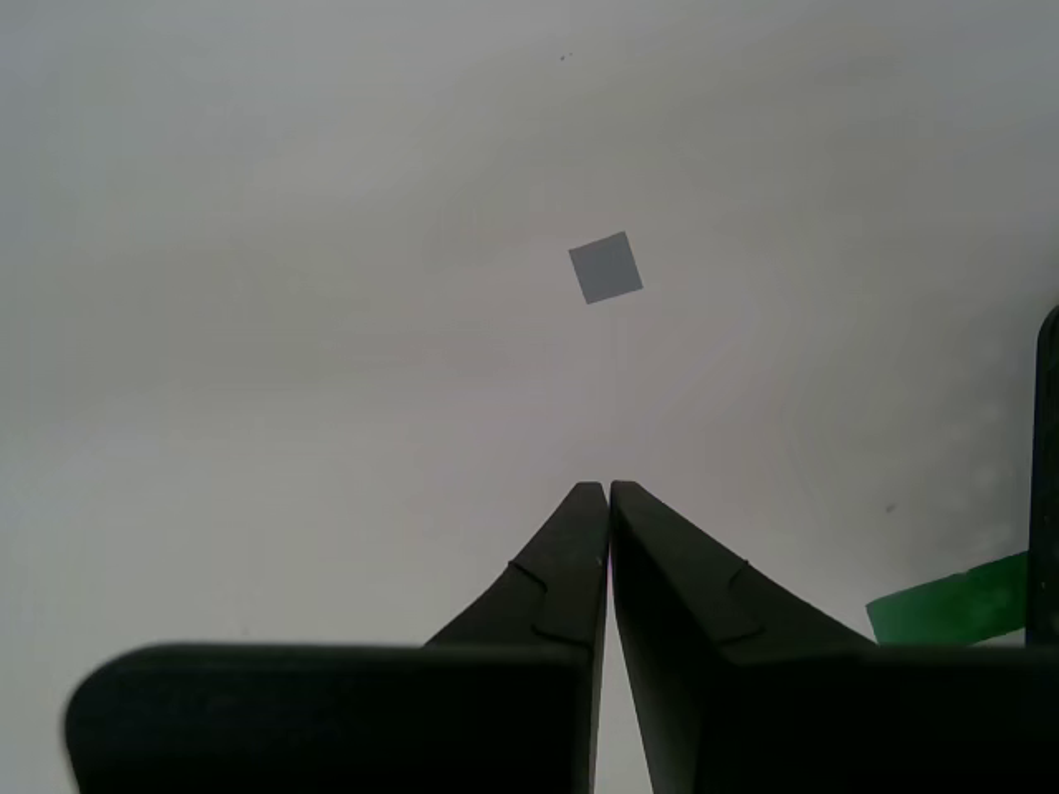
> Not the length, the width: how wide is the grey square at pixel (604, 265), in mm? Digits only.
23
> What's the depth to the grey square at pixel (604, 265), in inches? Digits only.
9.9
